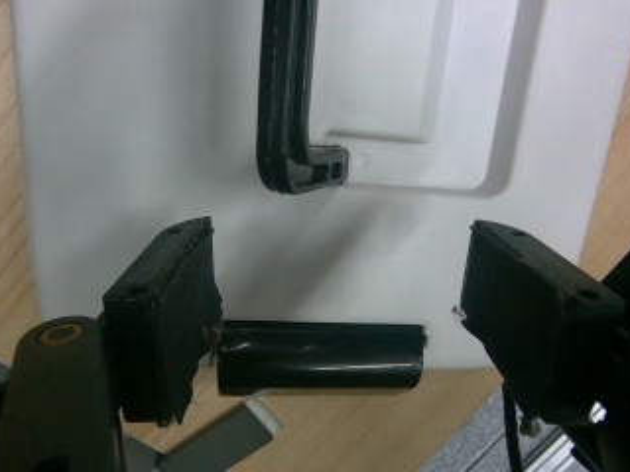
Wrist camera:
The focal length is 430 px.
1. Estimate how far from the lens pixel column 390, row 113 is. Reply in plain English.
It's about 12.9 cm away.
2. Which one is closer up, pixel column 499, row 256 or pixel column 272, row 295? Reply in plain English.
Pretty sure it's pixel column 499, row 256.
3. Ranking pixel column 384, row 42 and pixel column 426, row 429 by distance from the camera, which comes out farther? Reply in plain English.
Looks like pixel column 426, row 429.
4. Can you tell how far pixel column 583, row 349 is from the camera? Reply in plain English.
About 7.0 cm.
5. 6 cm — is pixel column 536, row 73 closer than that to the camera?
No
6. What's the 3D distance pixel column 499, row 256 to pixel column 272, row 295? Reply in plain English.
roughly 7.2 cm
